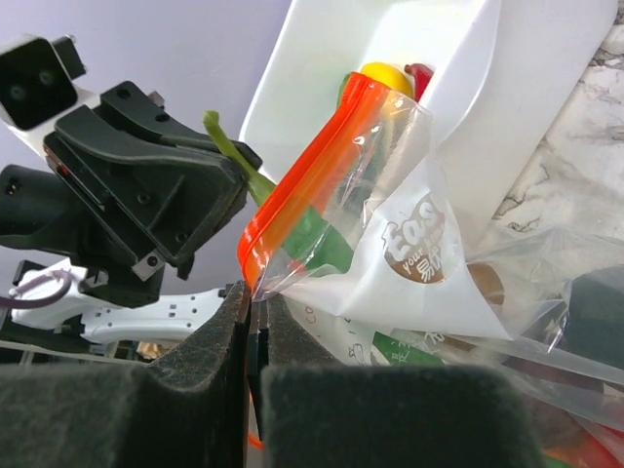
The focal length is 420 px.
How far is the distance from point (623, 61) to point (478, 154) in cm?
12.9

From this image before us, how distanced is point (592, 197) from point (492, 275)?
9.2cm

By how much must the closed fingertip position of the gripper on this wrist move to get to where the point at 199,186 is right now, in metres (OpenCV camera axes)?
(-0.033, -0.041, 0.044)

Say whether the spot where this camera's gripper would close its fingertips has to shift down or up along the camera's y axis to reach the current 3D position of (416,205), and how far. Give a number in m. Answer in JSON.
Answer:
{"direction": "up", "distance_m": 0.029}

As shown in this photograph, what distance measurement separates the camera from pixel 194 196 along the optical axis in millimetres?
199

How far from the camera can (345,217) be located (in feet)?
0.46

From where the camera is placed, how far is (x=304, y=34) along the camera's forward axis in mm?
631

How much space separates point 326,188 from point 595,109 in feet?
1.04

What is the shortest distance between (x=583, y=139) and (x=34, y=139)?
0.40 meters

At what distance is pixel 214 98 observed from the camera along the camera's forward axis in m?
0.68

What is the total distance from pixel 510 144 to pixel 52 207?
1.164 feet

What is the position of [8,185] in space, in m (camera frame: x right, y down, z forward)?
(-0.209, -0.033, 0.272)

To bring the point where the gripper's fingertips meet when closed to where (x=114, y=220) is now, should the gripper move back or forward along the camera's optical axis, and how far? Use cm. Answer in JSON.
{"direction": "forward", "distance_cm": 8.2}

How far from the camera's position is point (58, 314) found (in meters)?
0.45

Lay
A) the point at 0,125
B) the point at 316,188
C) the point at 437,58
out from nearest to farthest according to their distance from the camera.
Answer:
the point at 316,188
the point at 437,58
the point at 0,125

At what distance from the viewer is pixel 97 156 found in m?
0.21

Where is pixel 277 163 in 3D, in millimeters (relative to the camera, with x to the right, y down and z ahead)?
(-52, -105, 625)

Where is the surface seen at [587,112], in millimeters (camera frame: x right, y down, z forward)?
(220, -97, 356)

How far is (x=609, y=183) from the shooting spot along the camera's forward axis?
12.90 inches

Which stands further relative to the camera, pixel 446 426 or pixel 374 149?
pixel 374 149

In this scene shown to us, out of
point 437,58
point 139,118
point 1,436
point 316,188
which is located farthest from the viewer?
point 437,58

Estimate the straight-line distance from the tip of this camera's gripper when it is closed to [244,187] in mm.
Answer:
52

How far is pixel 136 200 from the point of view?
8.69 inches

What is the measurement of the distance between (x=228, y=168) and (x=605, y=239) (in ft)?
0.94

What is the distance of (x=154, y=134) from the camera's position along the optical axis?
0.706 feet

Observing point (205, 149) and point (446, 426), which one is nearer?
point (446, 426)
